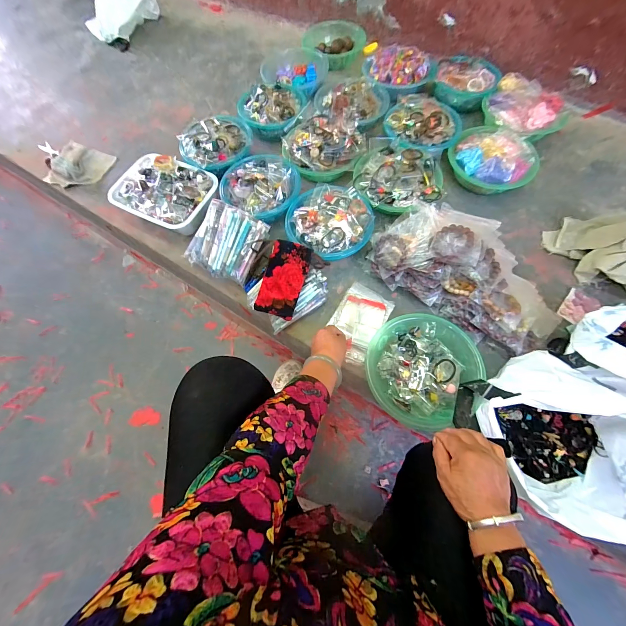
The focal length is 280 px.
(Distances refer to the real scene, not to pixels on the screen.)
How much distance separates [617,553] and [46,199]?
2.050 metres

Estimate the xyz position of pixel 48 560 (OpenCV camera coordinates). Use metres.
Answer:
(-0.673, 0.630, 0.713)

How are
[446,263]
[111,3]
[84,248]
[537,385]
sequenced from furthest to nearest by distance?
1. [111,3]
2. [84,248]
3. [446,263]
4. [537,385]

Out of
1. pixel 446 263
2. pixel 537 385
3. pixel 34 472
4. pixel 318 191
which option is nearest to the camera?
pixel 537 385

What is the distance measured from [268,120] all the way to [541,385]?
1028mm

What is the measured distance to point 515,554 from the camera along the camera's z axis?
30.4 centimetres

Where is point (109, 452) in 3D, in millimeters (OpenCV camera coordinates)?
(-589, 403, 809)

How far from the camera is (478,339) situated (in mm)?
658

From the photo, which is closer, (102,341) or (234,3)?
(102,341)

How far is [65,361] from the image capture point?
36.35 inches

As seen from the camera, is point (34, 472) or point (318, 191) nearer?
point (318, 191)

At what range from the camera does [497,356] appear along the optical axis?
2.111ft

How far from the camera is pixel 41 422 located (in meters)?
0.862

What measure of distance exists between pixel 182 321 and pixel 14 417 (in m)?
0.555

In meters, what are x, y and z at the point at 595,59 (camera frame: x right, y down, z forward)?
(0.877, -0.786, 0.868)

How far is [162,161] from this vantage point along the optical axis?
827 mm

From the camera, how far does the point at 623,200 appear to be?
2.691 ft

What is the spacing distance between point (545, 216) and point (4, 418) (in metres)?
1.708

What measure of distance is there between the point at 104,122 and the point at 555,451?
167.3 cm

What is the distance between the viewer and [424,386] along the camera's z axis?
60.1cm

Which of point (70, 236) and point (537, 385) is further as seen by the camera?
point (70, 236)

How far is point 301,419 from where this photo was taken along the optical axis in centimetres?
37.5

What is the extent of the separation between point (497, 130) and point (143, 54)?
143.1 centimetres
